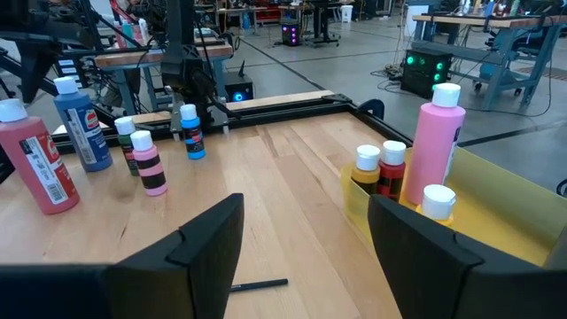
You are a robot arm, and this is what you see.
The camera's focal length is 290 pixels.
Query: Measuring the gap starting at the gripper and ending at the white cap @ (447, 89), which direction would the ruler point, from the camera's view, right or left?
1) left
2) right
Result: 2)
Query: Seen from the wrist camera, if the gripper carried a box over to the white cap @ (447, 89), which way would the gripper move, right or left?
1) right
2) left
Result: 1)
